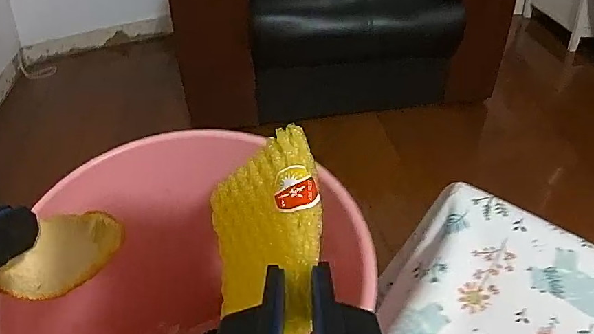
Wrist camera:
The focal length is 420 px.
Prompt: open gripper how much for the red sticker? (in inches)
Response: 0.6 inches

Prompt: Which of the floral-print cloth-covered table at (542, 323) and the round pink plastic basin is the camera farther from?
A) the floral-print cloth-covered table B) the round pink plastic basin
Response: B) the round pink plastic basin

